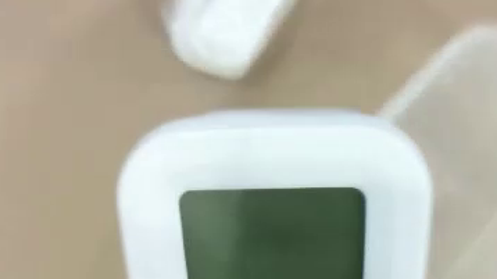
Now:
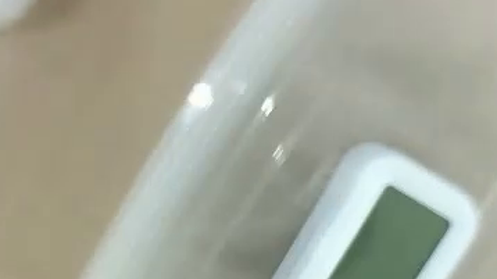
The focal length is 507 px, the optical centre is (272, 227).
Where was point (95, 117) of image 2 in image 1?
hidden
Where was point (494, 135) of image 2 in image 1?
[494, 189]
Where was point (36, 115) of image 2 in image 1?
hidden
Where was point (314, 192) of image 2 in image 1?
hidden
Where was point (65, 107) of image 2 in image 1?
hidden
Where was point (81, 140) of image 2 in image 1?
hidden
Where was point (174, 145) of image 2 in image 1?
hidden
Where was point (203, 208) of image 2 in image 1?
hidden
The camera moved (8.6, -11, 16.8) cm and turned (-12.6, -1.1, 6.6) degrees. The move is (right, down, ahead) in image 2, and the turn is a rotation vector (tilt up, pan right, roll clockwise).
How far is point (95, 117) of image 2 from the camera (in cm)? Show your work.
In image 1: hidden, so can't triangulate
Depth ≈ 27.1 cm
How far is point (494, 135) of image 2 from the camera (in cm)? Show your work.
In image 1: (494, 189)
Lens distortion: too large to triangulate
Depth ≈ 27.4 cm
